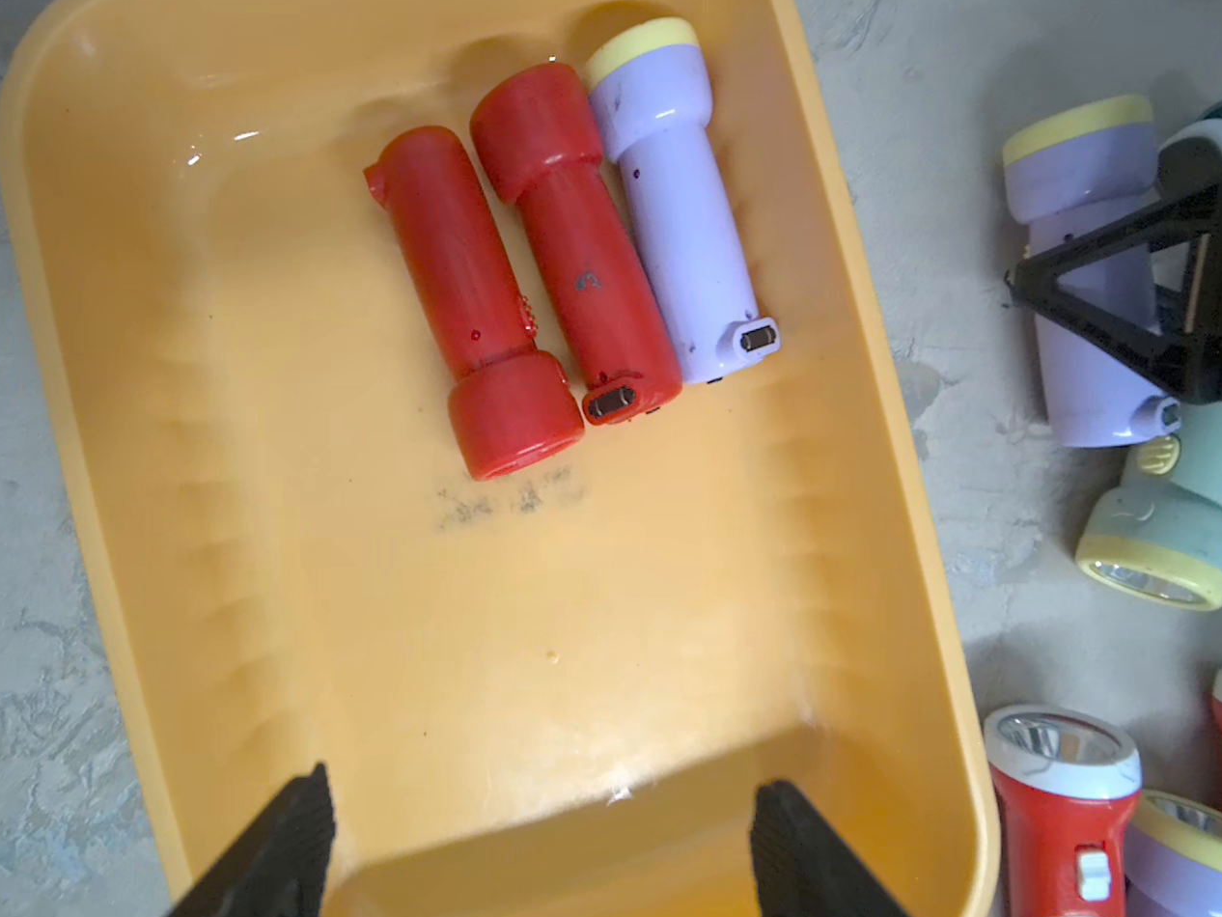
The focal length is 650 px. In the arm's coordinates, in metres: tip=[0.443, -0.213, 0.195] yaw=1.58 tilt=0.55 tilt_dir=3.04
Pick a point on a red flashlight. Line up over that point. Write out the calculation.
Red flashlight: pixel (530, 127)
Where the gripper would land: (524, 620)
Gap right in the image ≈ 0.002 m
Gap up in the image ≈ 0.167 m
Image right, in the arm's axes = (cos(yaw), sin(yaw)) = (cos(1.58), sin(1.58)) = (-0.009, 1.000)
Image up, in the arm's axes = (-sin(yaw), cos(yaw)) = (-1.000, -0.009)
Move = gap right × image right + gap up × image up = 0.002 × (-0.009, 1.000) + 0.167 × (-1.000, -0.009) = (-0.167, 0.000) m
New position = tip + move = (0.443, -0.213) + (-0.167, 0.000) = (0.276, -0.213) m
Length of the move = √((-0.167)² + 0.000²) = 0.167 m
Lined up before the move (within 0.02 m)? 0.167 ≥ 0.02, so no
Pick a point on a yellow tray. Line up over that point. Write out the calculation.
Yellow tray: pixel (549, 654)
Where the gripper would land: (524, 620)
Gap right in the image ≈ 0.010 m
Gap up in the image ≈ -0.014 m
Image right, in the arm's axes = (cos(yaw), sin(yaw)) = (cos(1.58), sin(1.58)) = (-0.009, 1.000)
Image up, in the arm's axes = (-sin(yaw), cos(yaw)) = (-1.000, -0.009)
Move = gap right × image right + gap up × image up = 0.010 × (-0.009, 1.000) + (-0.014) × (-1.000, -0.009) = (0.014, 0.010) m
New position = tip + move = (0.443, -0.213) + (0.014, 0.010) = (0.457, -0.203) m
Length of the move = √(0.014² + 0.010²) = 0.017 m
Lined up before the move (within 0.02 m)? 0.017 < 0.02, so yes
